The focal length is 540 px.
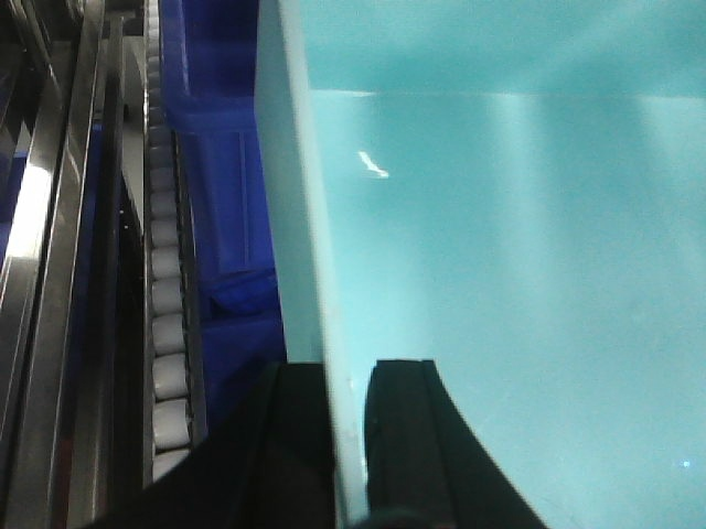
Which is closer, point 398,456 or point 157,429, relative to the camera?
point 398,456

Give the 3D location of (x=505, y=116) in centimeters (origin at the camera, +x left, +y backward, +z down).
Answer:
(-7.7, -25.3, -5.7)

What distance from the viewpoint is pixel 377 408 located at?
3.53 inches

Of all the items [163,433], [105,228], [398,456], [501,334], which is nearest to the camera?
[398,456]

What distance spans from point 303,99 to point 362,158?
0.322 feet

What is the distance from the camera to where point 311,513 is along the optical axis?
7.4 cm

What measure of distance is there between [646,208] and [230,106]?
23.4cm

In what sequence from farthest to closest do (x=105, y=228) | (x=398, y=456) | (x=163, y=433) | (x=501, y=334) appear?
(x=105, y=228) → (x=163, y=433) → (x=501, y=334) → (x=398, y=456)

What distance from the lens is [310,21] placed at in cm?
20.6

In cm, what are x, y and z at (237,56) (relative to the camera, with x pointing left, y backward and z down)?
(11.5, -62.4, -21.0)

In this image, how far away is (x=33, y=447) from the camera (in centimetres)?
35.0

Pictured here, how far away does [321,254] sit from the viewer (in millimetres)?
118

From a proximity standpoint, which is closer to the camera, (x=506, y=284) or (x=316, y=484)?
(x=316, y=484)

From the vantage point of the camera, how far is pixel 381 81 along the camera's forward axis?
23.2 cm

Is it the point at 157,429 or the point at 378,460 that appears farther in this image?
the point at 157,429

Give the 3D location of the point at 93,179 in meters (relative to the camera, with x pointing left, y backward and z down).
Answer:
(0.237, -0.529, -0.059)

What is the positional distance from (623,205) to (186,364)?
314mm

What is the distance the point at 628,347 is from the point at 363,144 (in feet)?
0.451

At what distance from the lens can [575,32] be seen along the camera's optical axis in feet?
0.773

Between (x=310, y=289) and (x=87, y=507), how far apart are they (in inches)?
13.23

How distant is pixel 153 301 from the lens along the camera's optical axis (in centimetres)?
44.6

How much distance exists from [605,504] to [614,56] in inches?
7.44

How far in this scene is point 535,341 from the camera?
212 millimetres
